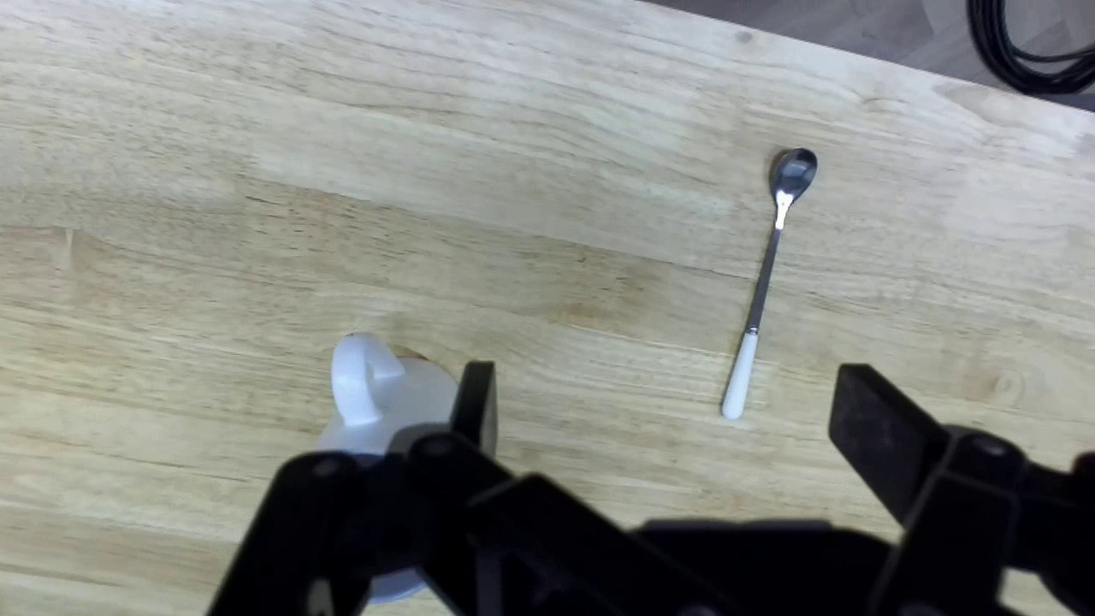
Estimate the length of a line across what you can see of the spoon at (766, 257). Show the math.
Actual size ≈ 16.9 cm
Edges: (722, 406), (800, 148)
Size in pixels = √((800 − 722)² + (406 − 148)²) = 270 px
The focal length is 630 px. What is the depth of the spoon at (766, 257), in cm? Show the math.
Depth = focal length × actual size / size in pixels = 630 × 16.9 / 270 = 39.4 cm
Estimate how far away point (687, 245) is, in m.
0.387
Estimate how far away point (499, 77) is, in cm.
35.4
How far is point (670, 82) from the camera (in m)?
0.358
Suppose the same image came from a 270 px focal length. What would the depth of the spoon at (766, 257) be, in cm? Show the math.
Depth = focal length × actual size / size in pixels = 270 × 16.9 / 270 = 16.9 cm
